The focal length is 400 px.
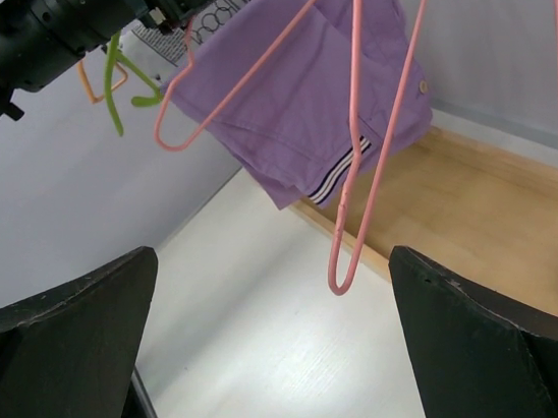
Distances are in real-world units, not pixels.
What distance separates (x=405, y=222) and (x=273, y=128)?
282mm

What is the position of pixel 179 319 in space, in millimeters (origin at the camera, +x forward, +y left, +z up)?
(726, 180, -201)

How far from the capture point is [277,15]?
38.0cm

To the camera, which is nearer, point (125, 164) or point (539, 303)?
point (539, 303)

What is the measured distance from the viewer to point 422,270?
0.120 metres

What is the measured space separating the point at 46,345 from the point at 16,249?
83.0 centimetres

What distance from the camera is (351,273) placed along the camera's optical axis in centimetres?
58.3

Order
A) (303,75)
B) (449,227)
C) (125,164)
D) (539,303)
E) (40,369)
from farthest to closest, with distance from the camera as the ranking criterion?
1. (125,164)
2. (449,227)
3. (539,303)
4. (303,75)
5. (40,369)

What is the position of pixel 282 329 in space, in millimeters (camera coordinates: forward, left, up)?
(614, -5, -184)

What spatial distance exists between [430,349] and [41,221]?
82.7 cm

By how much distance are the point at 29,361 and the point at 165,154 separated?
814mm

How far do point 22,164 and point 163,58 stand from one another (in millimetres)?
408

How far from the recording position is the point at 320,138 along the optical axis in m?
0.464

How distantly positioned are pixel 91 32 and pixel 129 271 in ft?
0.745

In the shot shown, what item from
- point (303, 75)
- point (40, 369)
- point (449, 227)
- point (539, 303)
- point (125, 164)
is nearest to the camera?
point (40, 369)

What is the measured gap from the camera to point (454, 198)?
591 mm

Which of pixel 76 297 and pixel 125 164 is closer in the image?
pixel 76 297

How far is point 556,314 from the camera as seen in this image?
17.66 inches

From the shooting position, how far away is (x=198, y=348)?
671 mm

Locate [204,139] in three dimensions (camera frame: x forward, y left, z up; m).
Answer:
(0.887, 0.167, 0.154)

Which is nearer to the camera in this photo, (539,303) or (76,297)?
(76,297)

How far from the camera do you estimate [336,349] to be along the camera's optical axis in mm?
557

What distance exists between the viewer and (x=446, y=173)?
62.2 centimetres
